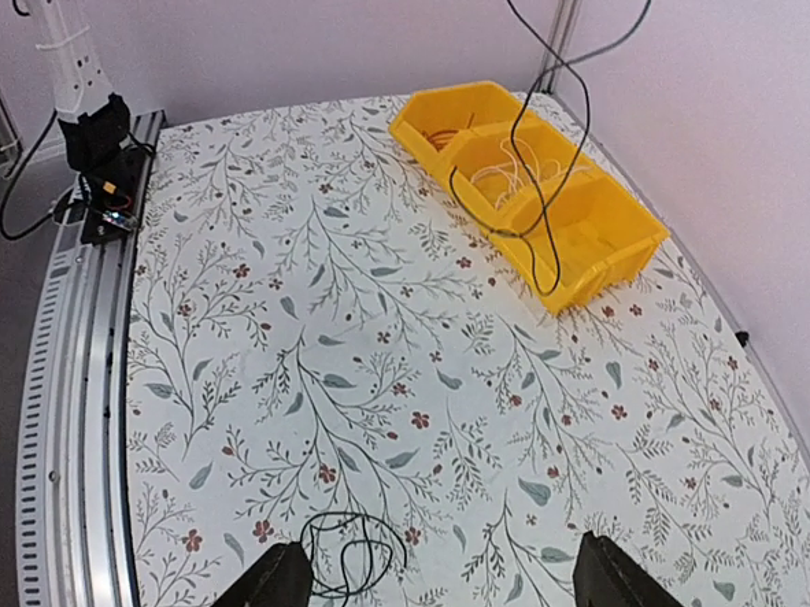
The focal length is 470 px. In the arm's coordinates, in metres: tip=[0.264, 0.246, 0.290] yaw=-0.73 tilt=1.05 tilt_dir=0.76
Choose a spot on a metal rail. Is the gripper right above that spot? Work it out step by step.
Metal rail: at (77, 581)
Where the gripper would land: (392, 598)
Gap right in the image ≈ -0.276 m
Gap up in the image ≈ -0.026 m (measured in the arm's xy plane; from this camera angle, the point appears above the landing spot)
Image right, in the arm's axes = (cos(yaw), sin(yaw)) = (cos(-0.73), sin(-0.73)) = (0.745, -0.667)
Image up, in the arm's axes = (-sin(yaw), cos(yaw)) = (0.667, 0.745)
Move = gap right × image right + gap up × image up = -0.276 × (0.745, -0.667) + (-0.026) × (0.667, 0.745) = (-0.223, 0.165) m
New position = tip + move = (0.264, 0.246) + (-0.223, 0.165) = (0.041, 0.411) m
Distance to move = √((-0.223)² + 0.165²) = 0.277 m
Lined up (within 0.02 m)? 0.277 ≥ 0.02, so no
